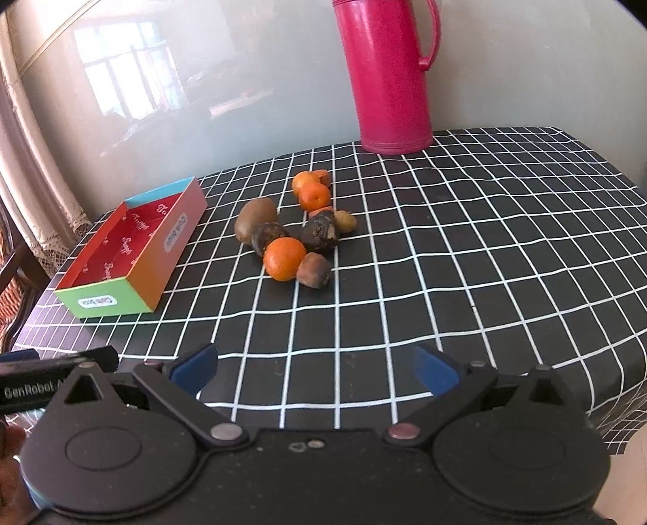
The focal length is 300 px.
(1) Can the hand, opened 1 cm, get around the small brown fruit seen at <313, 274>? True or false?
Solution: false
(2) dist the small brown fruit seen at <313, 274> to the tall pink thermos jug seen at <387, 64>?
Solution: ~35.1 cm
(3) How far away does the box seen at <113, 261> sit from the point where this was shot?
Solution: Looks like 41.9 cm.
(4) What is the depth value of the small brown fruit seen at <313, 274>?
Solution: 26.7 cm, roughly.
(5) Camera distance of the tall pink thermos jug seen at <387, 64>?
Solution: About 36.8 cm.
